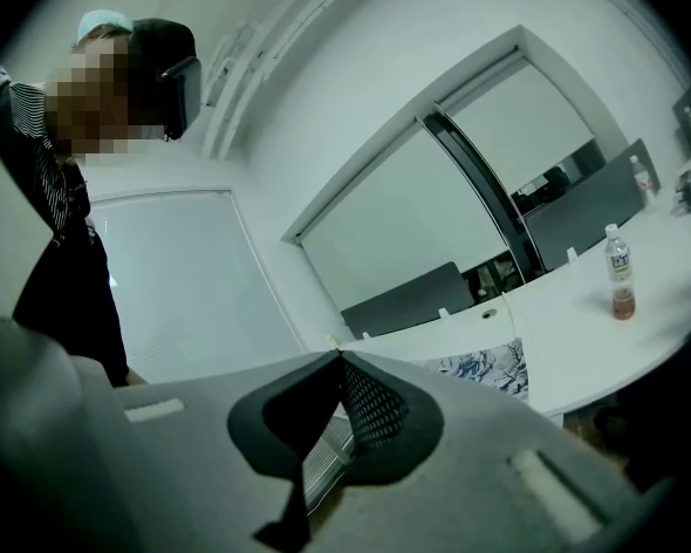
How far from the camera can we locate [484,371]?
38.8 centimetres

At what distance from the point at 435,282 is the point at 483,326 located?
29.7 centimetres

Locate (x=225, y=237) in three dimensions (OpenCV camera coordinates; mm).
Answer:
(-881, -278, 1128)

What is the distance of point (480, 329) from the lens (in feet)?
1.839

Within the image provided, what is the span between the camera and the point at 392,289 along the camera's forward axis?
947 millimetres

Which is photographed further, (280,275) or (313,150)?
(280,275)

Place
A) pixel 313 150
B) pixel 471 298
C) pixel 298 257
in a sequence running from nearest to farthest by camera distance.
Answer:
pixel 471 298, pixel 313 150, pixel 298 257

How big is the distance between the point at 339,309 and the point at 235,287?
0.826m

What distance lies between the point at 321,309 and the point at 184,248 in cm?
109.7

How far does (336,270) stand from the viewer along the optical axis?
138.3 centimetres

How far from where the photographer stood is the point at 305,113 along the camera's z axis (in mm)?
944

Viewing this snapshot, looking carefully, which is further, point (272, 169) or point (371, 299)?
point (272, 169)

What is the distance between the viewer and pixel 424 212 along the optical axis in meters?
0.897

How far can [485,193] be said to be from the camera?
702mm

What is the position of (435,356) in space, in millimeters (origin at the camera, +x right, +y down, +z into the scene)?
(336, 306, 601)

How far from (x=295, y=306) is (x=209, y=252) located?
2.384ft

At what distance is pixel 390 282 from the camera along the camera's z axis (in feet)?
3.773

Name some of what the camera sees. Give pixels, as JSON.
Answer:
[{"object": "bottle", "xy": [620, 275]}]
